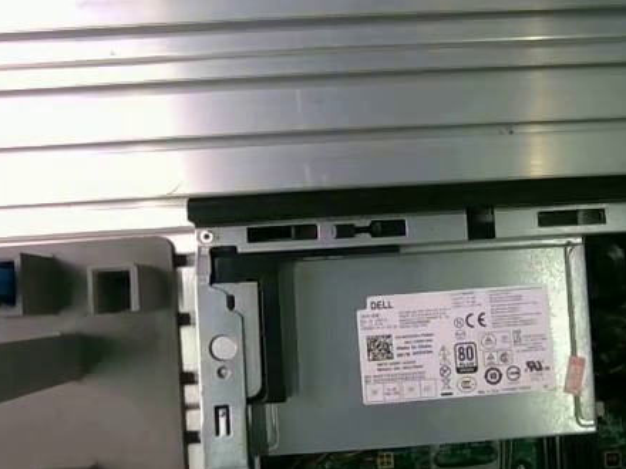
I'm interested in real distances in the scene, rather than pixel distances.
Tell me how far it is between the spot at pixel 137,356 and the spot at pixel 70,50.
The segment joining the spot at pixel 137,356 and the spot at pixel 70,50 has a length of 21.4 cm.
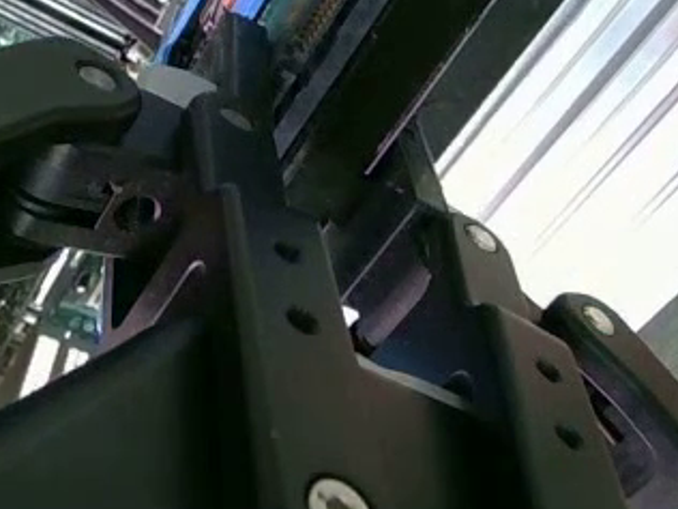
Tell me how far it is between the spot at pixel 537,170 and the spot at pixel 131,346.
The segment joining the spot at pixel 537,170 and the spot at pixel 131,346 has a length of 44.0 cm.
